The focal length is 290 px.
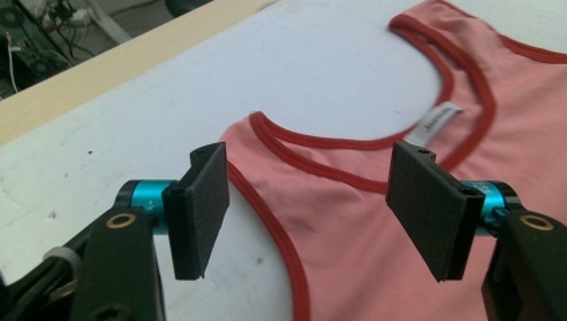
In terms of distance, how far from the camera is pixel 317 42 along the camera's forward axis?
28.4cm

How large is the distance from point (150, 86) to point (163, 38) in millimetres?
92

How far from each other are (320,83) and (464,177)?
13.3cm

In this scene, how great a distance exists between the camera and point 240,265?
0.176m

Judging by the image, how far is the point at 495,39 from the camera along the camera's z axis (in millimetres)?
255

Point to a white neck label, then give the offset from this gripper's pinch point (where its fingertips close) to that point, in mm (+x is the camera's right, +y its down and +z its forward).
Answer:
[437, 123], offset (109, -36, 109)

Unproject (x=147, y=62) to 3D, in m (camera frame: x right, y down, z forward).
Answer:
(-0.141, -0.102, 0.299)

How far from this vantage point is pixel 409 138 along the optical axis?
216 mm

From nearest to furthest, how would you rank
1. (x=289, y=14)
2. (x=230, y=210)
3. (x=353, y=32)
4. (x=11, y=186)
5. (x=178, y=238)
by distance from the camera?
(x=178, y=238)
(x=230, y=210)
(x=11, y=186)
(x=353, y=32)
(x=289, y=14)

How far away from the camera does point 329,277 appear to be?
170 millimetres

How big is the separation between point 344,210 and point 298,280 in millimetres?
53

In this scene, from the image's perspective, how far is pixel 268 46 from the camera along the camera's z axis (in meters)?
0.284

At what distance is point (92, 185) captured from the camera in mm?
212

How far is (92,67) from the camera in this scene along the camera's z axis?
0.308m

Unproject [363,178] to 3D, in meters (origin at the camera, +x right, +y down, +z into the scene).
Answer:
(0.055, 0.013, 0.202)

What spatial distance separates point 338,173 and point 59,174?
0.210 m

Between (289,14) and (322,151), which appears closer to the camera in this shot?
(322,151)

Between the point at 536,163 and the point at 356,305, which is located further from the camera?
the point at 536,163
